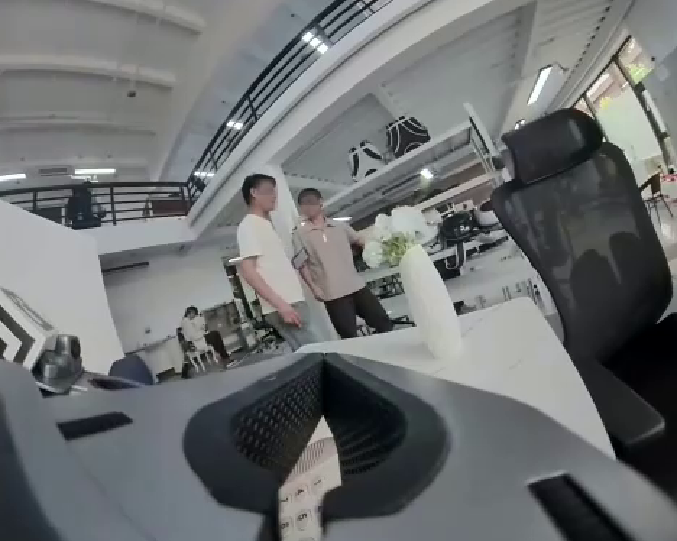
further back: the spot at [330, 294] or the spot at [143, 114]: spot at [143, 114]
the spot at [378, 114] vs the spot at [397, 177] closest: spot at [397, 177]
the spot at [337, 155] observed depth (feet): 10.5
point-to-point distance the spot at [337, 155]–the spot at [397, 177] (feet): 5.2
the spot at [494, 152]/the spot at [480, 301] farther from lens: spot at [480, 301]
